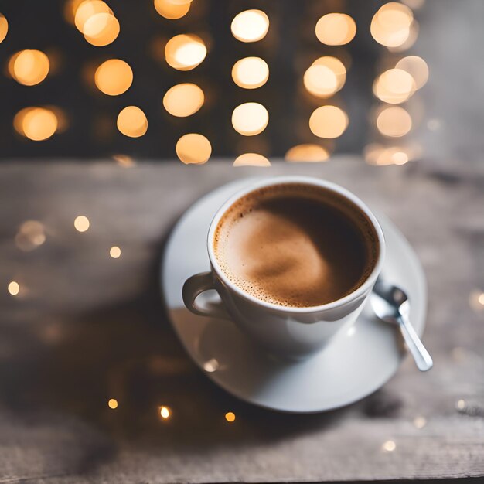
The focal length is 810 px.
### How much distance separates the camera from the spoon handle located at (415, 345)? A rough figure will do.
17 inches

### How much distance separates the camera from the cup rim? A rough figure will do.
17 inches

### How much distance separates the camera from the coffee cup located at (289, 263)? A rough figure will do.
17 inches

### How much distance separates the camera from pixel (325, 232)? A rough figure will do.
17 inches

### How much distance separates the camera from the white ceramic cup located at (270, 315)? A rough figure will do.
15 inches

### How much distance separates the camera from the white saucer? A rough figure will do.
17 inches

